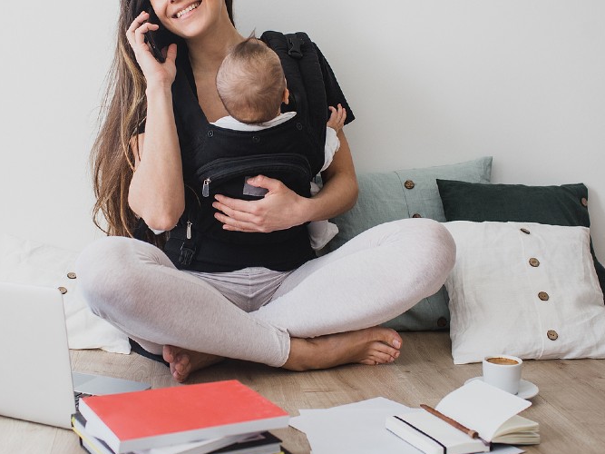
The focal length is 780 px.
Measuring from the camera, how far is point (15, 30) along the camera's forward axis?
225 cm

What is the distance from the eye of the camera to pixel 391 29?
240cm

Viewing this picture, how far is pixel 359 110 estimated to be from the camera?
2438 mm

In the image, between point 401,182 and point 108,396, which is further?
point 401,182

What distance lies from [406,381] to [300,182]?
0.54 meters

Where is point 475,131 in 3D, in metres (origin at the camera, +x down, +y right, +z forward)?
(-0.30, 0.55, 2.50)

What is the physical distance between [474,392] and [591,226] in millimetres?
1278

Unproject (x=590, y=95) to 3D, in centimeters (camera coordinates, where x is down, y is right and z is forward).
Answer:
(-42, 91, 251)

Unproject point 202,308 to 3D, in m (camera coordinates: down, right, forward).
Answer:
(0.18, -0.22, 1.70)

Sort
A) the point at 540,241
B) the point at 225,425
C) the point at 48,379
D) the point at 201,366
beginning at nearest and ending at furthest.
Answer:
1. the point at 225,425
2. the point at 48,379
3. the point at 201,366
4. the point at 540,241

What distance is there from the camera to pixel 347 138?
2.46 metres

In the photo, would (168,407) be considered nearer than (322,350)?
Yes

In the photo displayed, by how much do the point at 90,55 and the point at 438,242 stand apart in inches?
47.0

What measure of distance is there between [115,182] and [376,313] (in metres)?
0.76

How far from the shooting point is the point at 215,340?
1.72m

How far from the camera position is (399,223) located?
74.3 inches

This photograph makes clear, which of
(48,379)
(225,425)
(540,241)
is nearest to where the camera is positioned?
(225,425)

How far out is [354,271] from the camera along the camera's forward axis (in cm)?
182

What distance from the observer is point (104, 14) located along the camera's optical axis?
2262mm

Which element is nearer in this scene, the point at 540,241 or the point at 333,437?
the point at 333,437

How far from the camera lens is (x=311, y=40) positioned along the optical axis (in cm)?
230

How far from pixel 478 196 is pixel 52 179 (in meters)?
1.29

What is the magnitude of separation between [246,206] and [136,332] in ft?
1.30
